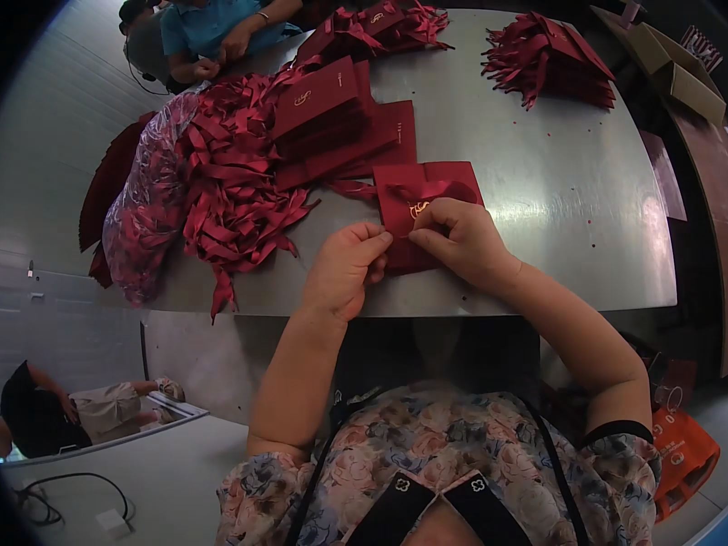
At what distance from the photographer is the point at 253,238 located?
0.40 meters

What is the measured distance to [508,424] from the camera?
0.26 m

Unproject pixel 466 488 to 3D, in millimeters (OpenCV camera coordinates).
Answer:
(87, 192, 183)

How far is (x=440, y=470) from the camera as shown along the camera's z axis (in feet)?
0.73

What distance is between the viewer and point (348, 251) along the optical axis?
281 millimetres

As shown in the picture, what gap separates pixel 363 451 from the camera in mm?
244

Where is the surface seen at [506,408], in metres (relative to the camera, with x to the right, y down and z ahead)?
(0.178, 0.170, 0.289)

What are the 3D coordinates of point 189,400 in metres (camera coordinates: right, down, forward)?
(-1.205, 0.829, 1.482)

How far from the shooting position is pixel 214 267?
421 mm

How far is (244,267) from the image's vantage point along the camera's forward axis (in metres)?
0.40

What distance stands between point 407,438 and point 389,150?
1.240 feet

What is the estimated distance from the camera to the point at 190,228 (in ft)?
1.32

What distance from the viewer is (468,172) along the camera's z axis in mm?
345

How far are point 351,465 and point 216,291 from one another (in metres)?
0.34
